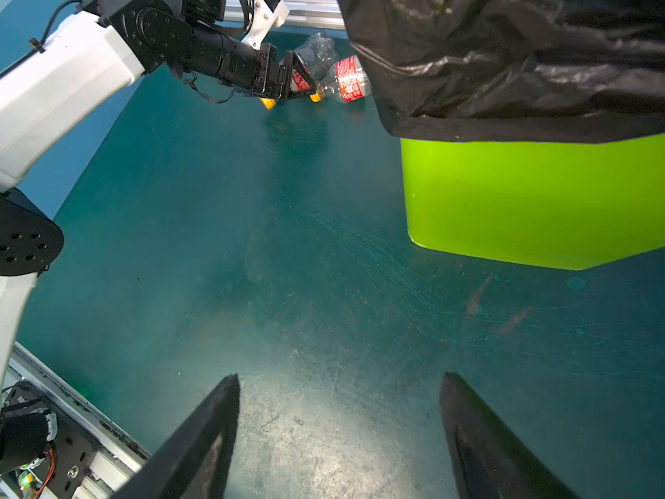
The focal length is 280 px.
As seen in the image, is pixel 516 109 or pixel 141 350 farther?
pixel 141 350

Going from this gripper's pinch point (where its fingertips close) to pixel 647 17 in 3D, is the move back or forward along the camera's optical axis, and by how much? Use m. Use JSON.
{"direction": "back", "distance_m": 0.019}

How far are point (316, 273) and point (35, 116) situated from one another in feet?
1.08

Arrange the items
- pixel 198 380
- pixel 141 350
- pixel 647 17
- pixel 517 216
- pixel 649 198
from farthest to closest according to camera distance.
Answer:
1. pixel 141 350
2. pixel 198 380
3. pixel 517 216
4. pixel 649 198
5. pixel 647 17

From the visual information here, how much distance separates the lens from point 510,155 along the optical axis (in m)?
0.17

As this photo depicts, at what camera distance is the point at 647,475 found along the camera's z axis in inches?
11.25

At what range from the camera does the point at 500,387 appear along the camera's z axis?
1.086ft

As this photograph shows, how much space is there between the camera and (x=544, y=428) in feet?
1.03

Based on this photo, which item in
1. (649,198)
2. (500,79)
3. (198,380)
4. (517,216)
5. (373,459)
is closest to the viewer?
(500,79)

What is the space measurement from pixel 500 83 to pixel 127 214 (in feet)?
2.06

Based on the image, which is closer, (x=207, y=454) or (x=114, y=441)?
(x=207, y=454)

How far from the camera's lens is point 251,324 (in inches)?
16.58

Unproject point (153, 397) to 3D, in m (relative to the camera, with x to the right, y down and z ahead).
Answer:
(-0.262, 0.201, 0.428)

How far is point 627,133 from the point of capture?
110 millimetres

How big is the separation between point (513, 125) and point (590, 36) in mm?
42

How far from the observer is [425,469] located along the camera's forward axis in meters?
0.33

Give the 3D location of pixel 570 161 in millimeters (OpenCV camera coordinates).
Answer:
(138, -48, 158)

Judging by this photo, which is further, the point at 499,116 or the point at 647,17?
the point at 499,116

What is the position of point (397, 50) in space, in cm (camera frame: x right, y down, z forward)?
(2.7, -7.9, 11.2)

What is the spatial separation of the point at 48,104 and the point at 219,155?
0.29 m

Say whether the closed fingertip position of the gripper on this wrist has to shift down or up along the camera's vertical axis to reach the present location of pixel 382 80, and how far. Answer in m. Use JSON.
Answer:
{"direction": "up", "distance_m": 0.119}

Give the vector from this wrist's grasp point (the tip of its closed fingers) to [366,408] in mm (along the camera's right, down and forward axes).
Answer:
(43, 138, 260)

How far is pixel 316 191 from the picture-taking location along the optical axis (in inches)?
17.86

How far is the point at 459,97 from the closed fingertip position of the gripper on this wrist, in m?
0.13

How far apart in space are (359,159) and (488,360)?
12.52 inches

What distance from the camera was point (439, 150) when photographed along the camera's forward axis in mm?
179

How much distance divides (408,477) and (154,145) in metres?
0.68
